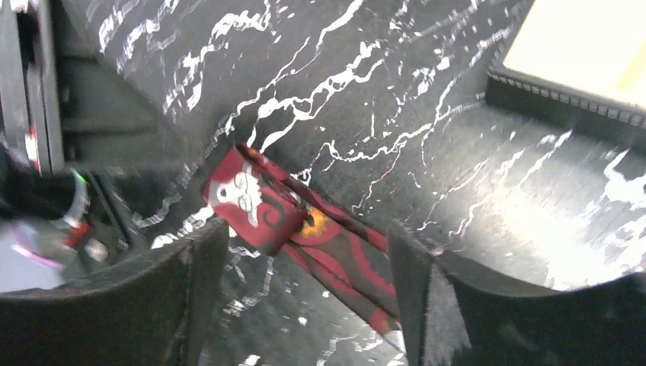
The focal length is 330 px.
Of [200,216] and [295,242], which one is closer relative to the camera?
[295,242]

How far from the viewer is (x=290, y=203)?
0.740 feet

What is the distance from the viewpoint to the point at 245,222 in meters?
0.225

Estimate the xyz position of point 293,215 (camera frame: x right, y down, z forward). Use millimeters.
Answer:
(-20, 20, 227)

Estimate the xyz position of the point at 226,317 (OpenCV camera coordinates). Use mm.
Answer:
(-83, 112, 282)

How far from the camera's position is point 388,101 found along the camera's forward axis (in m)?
0.250

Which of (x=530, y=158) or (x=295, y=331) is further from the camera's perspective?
(x=295, y=331)

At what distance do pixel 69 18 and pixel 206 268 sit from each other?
15.2 cm

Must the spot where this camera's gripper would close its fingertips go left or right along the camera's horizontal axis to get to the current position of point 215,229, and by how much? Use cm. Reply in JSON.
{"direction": "left", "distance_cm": 3.5}

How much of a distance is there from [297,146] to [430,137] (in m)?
0.105

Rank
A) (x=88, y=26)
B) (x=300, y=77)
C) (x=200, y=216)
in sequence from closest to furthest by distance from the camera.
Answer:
(x=300, y=77), (x=200, y=216), (x=88, y=26)

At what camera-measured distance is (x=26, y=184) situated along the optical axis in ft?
1.025

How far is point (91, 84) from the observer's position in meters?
0.178

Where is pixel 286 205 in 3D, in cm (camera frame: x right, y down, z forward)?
(-2.5, 1.3, 22.3)

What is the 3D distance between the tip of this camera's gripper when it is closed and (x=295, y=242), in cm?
10.5

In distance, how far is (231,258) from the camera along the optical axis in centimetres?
28.6

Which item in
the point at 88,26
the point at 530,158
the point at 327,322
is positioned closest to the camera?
the point at 530,158

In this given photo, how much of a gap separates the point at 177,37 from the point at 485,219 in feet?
1.117

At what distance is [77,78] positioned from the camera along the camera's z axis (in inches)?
6.81

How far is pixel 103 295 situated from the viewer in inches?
2.54

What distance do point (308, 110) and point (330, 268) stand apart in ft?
0.423

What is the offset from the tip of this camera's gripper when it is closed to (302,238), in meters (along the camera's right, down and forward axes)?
(-0.008, 0.021, 0.098)

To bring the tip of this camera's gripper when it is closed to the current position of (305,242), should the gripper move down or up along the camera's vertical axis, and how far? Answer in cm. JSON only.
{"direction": "down", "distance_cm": 2.4}

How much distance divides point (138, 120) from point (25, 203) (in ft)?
0.708

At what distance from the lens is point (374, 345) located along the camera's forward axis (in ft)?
0.764

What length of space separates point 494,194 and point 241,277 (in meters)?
0.206
